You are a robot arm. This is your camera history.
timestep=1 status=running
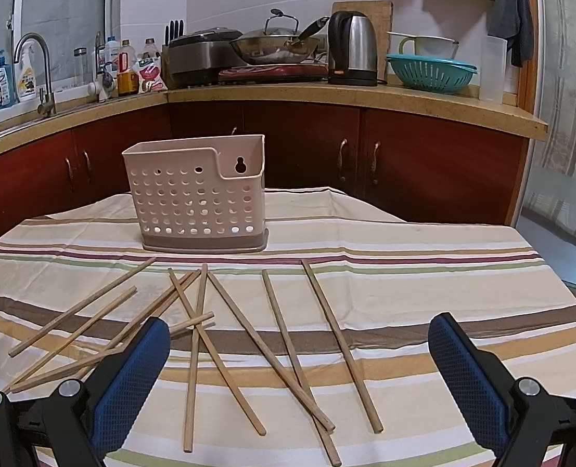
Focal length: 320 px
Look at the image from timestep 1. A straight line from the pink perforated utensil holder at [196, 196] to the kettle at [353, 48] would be 0.66 m long.
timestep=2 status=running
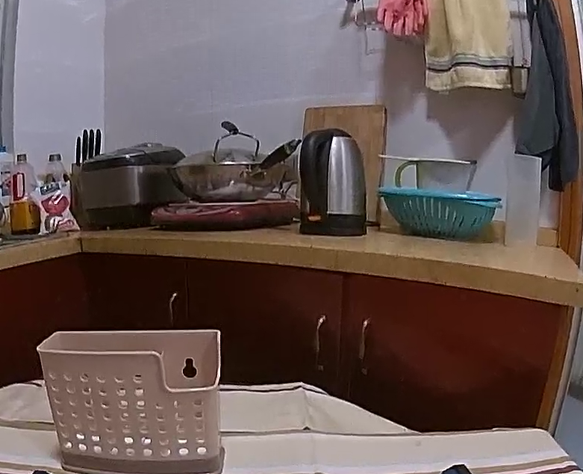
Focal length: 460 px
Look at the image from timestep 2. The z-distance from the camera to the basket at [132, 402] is 0.40 m.
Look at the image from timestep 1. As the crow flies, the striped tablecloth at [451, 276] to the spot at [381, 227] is 0.14 m.
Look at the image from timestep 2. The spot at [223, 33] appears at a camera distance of 1.53 m.
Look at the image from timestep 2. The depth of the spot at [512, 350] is 0.66 m.
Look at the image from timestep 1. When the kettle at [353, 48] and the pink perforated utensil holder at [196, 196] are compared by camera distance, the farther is the kettle.
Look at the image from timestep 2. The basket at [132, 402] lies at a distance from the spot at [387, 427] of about 0.38 m.
